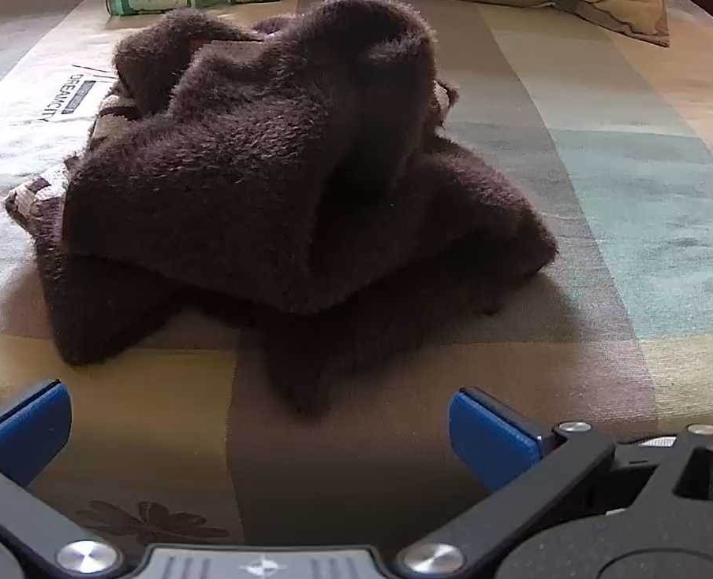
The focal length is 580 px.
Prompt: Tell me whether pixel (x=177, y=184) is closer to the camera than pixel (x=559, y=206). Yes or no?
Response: Yes

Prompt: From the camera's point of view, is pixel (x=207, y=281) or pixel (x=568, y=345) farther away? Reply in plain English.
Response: Pixel (x=568, y=345) is more distant.

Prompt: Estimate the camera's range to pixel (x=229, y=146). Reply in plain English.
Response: 25.2 centimetres, roughly.

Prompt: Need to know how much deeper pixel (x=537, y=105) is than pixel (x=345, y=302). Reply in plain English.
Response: 22.6 centimetres.

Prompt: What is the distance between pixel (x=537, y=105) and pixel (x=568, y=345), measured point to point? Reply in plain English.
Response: It's about 28.4 centimetres.

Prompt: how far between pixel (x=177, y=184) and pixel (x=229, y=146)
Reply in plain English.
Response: approx 3.0 centimetres

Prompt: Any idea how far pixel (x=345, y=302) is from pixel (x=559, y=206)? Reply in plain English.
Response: approx 20.8 centimetres

